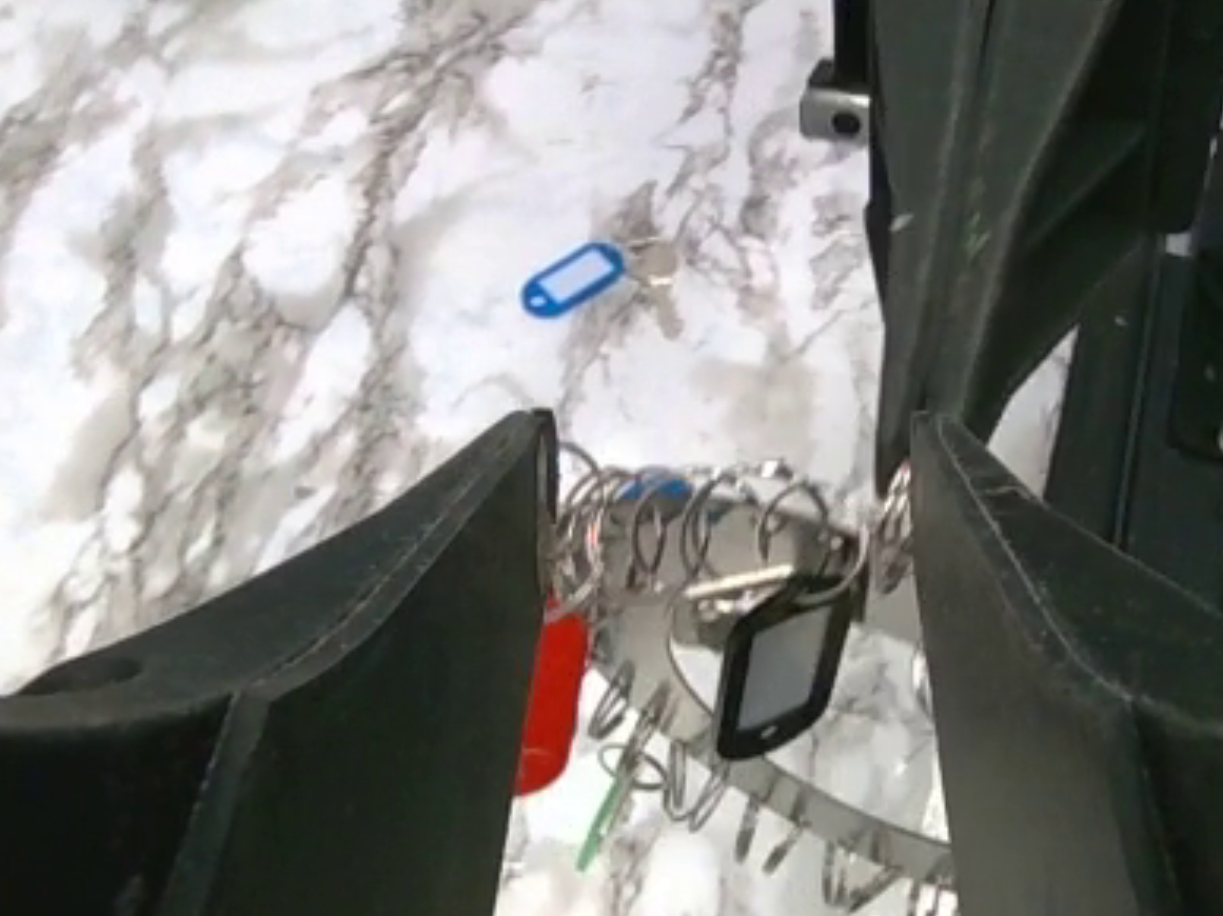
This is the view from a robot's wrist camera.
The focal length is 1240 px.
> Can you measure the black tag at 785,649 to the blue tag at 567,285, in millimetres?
approximately 378 millimetres
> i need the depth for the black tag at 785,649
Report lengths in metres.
approximately 0.175 metres
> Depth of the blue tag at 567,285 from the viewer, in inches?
approximately 21.1 inches
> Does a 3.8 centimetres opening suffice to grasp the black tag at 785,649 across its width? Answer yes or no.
yes
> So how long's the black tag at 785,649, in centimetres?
approximately 2.7 centimetres
